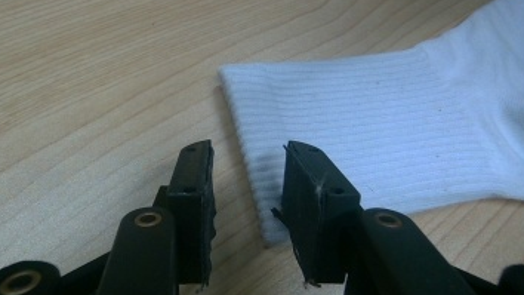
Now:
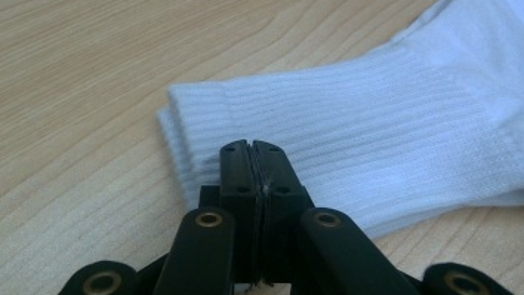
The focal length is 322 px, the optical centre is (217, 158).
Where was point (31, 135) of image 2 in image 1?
[91, 82]
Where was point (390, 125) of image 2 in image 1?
[440, 111]
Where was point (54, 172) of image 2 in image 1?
[115, 120]
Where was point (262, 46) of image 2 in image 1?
[320, 24]
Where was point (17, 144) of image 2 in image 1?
[76, 89]
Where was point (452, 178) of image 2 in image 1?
[494, 166]
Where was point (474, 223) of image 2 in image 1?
[510, 209]
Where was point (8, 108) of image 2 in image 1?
[66, 53]
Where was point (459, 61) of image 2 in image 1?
[503, 61]
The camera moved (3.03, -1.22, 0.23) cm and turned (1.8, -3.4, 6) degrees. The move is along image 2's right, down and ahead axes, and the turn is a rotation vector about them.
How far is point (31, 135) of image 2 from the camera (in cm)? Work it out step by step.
Match in image 1: (91, 82)
Lens distortion: small
With the camera's turn undone = (91, 82) rotated by (-1.8, 3.4, -6) degrees = (107, 106)
Disparity in x = 107 - 31 = 76 px
Pixels from centre = 107 - 217 = -110 px
Depth = (focal length * move right - pixels from centre * move ahead) / disparity = (322 * 3.03 - (-110) * 0.23) / 76 = (975.66 - (-25.3)) / 76 = 1000.96 / 76 = 13.2 cm
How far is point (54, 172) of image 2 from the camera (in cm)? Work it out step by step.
Match in image 1: (115, 120)
Lens distortion: small
With the camera's turn undone = (115, 120) rotated by (-1.8, 3.4, -6) degrees = (133, 140)
Disparity in x = 133 - 54 = 79 px
Pixels from centre = 133 - 217 = -84 px
Depth = (focal length * move right - pixels from centre * move ahead) / disparity = (322 * 3.03 - (-84) * 0.23) / 79 = (975.66 - (-19.32)) / 79 = 994.98 / 79 = 12.6 cm
